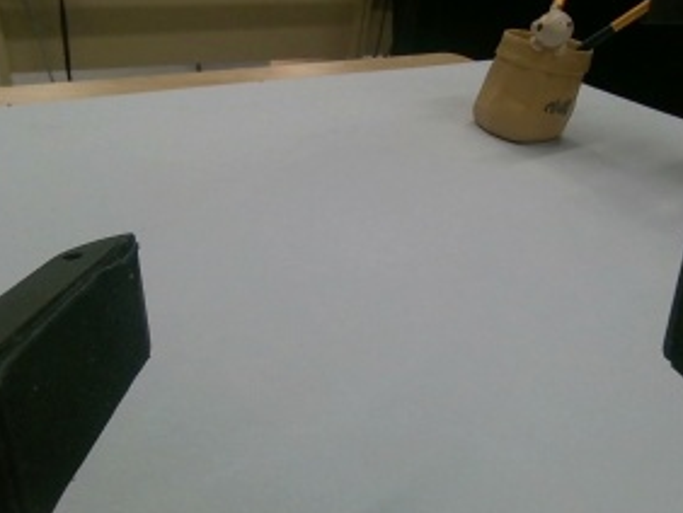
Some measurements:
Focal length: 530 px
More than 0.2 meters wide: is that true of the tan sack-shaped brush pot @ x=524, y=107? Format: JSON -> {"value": false}
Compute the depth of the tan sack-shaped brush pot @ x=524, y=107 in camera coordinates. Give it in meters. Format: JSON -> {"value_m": 0.42}
